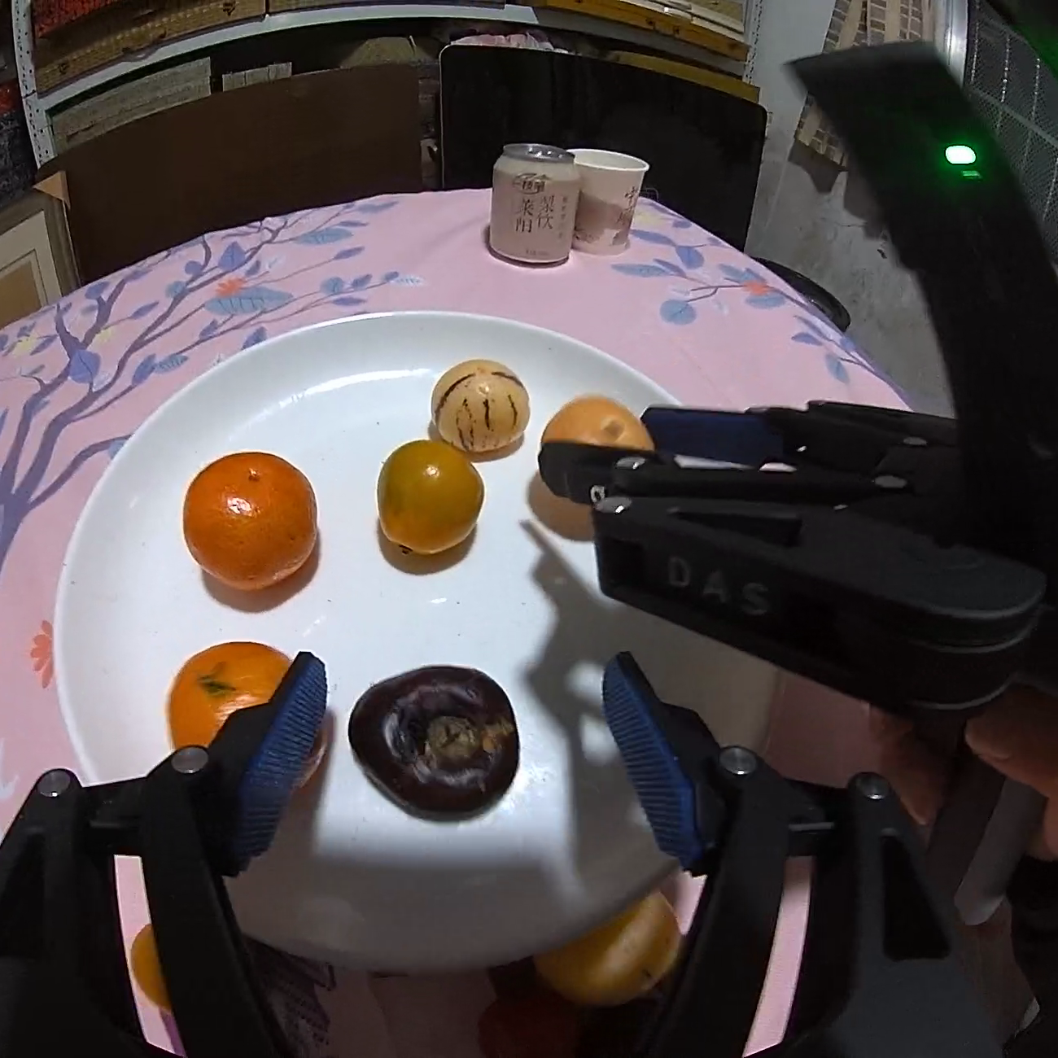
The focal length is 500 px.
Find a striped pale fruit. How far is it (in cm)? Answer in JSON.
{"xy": [481, 406], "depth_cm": 19.3}
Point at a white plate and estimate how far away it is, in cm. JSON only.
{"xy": [325, 383], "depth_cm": 22.5}
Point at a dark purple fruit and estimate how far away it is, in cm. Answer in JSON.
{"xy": [436, 751], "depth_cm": 12.1}
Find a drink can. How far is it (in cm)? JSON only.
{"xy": [534, 204], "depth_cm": 30.0}
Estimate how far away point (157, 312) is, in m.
0.306
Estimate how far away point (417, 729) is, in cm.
12.3
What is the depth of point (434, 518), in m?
0.164
